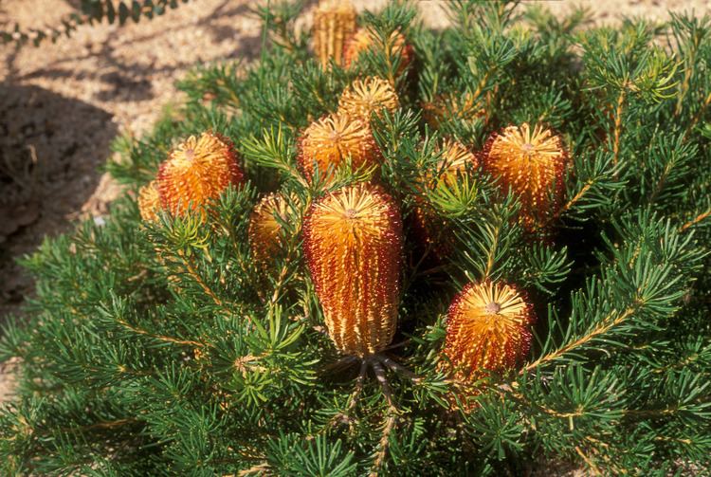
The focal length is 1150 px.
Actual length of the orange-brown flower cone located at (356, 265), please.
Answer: Approx. 0.132 metres
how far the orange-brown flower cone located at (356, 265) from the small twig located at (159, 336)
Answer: Approx. 0.202 metres
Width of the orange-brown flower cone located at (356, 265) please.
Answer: Approx. 0.071 metres
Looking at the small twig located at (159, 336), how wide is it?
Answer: Approx. 0.004 metres
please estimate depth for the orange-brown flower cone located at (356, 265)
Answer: Approx. 0.891 metres
